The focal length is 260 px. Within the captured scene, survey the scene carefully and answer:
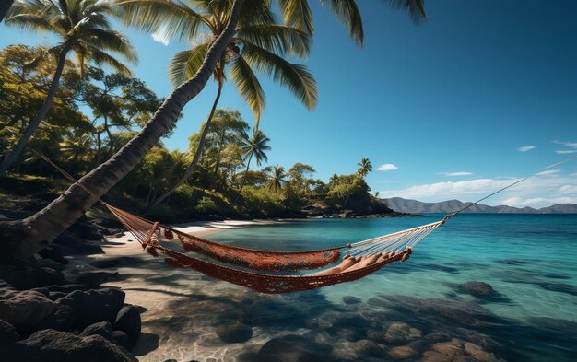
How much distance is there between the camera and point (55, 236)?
246 cm

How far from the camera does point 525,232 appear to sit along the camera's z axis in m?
22.0

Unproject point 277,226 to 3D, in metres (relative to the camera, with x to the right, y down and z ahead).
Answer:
(-0.86, 3.67, 21.11)

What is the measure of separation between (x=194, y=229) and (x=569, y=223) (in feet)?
158

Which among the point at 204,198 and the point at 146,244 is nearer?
the point at 146,244

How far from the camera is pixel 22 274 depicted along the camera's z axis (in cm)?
289

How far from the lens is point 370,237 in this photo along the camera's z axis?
48.0ft

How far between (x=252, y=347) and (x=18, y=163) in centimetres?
1565

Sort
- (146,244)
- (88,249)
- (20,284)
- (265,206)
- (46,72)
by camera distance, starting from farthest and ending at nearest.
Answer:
(265,206) → (46,72) → (88,249) → (20,284) → (146,244)

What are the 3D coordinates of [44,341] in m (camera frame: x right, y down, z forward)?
(-1.74, 1.14, 1.85)

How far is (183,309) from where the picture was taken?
3576 millimetres

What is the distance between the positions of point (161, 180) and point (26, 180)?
6405 mm

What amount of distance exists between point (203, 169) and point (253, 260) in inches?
794

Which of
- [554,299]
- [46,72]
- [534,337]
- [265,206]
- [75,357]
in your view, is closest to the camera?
[75,357]

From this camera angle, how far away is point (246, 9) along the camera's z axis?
5.31 meters

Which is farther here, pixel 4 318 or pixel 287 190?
pixel 287 190

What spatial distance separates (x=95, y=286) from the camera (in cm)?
378

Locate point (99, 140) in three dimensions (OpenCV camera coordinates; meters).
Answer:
(-10.95, -2.34, 15.01)

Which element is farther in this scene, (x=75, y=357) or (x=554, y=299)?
(x=554, y=299)

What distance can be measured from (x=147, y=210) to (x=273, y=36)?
37.5ft

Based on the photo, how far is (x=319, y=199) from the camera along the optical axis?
42.7 metres

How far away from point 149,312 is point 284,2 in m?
6.10

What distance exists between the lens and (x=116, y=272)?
473cm
